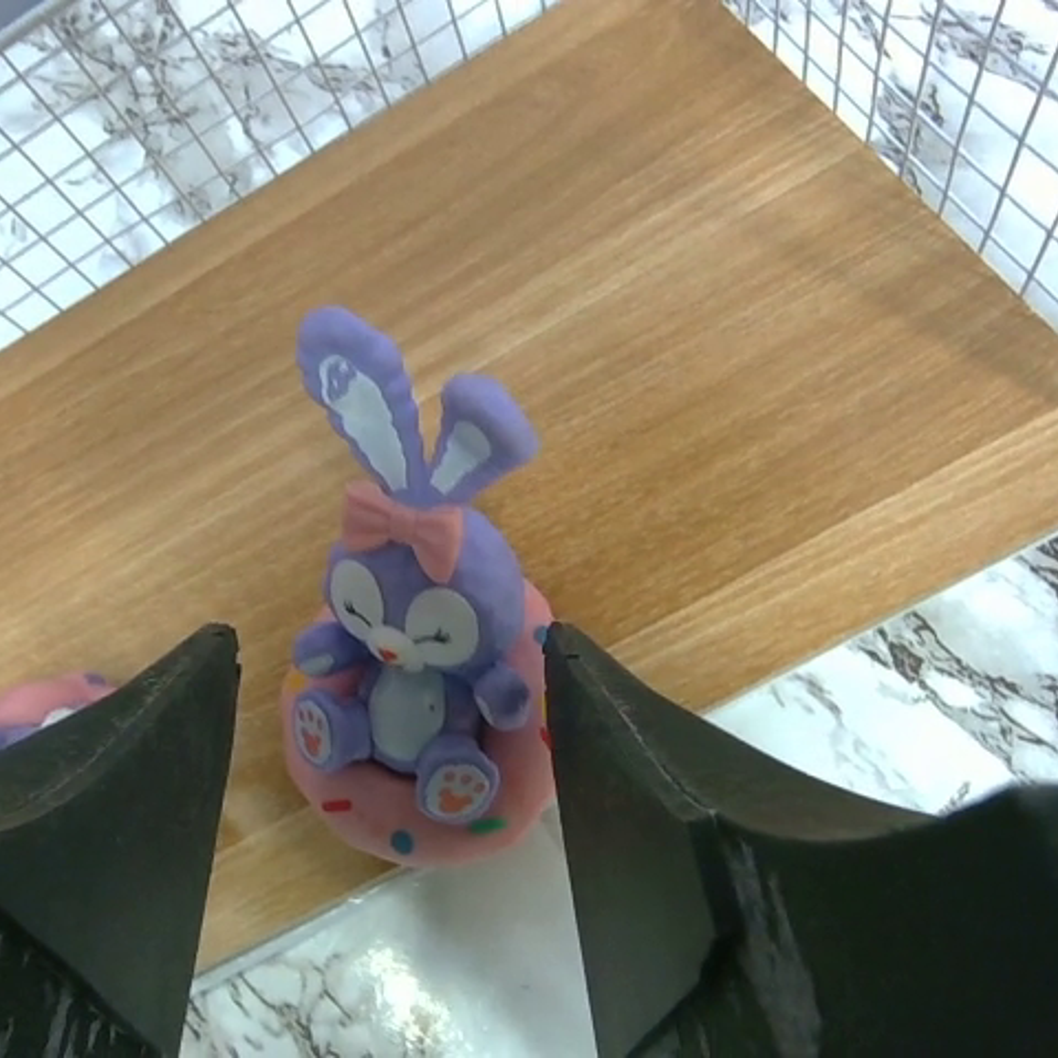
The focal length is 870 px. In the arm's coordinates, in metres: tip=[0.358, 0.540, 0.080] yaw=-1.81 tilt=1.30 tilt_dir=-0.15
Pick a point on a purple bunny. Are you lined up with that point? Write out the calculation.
Purple bunny: at (415, 640)
Going straight down, the gripper lands at: (389, 647)
Error right in the image ≈ 0.005 m
Error up in the image ≈ 0.000 m
Image right, in the arm's axes = (cos(yaw), sin(yaw)) = (cos(-1.81), sin(-1.81)) = (-0.237, -0.972)
Image up, in the arm's axes = (-sin(yaw), cos(yaw)) = (0.972, -0.237)
Move = error right × image right + error up × image up = 0.005 × (-0.237, -0.972) + 0.000 × (0.972, -0.237) = (-0.001, -0.005) m
Target = tip + move = (0.358, 0.540) + (-0.001, -0.005) = (0.357, 0.535) m
Distance to move = √((-0.001)² + (-0.005)²) = 0.005 m
Lined up (within 0.02 m)? 0.005 < 0.02, so yes
